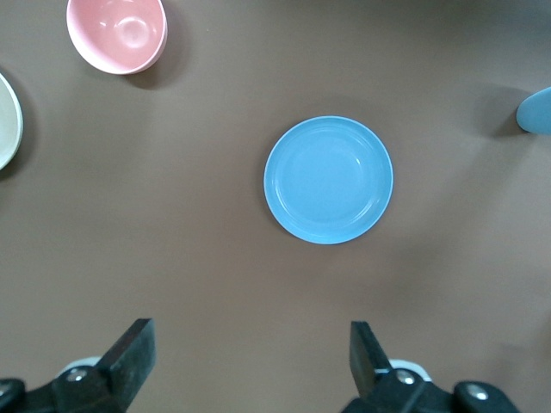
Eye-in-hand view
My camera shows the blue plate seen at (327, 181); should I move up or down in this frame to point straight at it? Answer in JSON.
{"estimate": "up"}
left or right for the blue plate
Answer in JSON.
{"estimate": "right"}
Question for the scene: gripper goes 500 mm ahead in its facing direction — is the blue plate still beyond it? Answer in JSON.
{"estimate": false}
